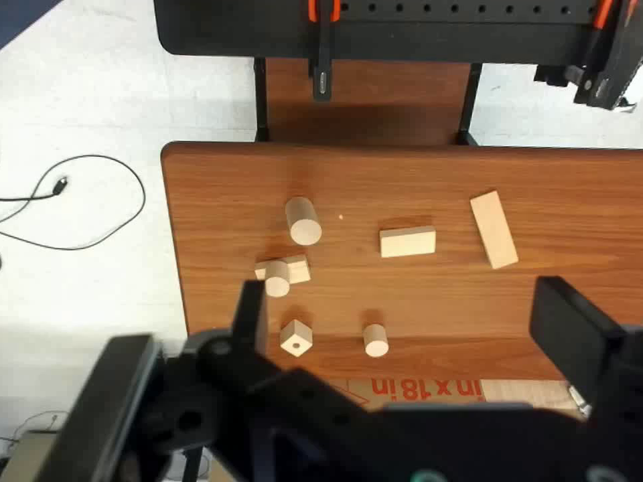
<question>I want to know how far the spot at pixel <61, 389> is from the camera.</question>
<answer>182.6cm</answer>
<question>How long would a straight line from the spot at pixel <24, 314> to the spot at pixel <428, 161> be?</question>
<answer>159.6cm</answer>
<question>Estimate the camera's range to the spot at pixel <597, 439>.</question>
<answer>7.7cm</answer>
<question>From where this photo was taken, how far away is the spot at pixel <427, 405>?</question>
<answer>10.0cm</answer>
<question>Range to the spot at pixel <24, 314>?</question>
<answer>162.8cm</answer>
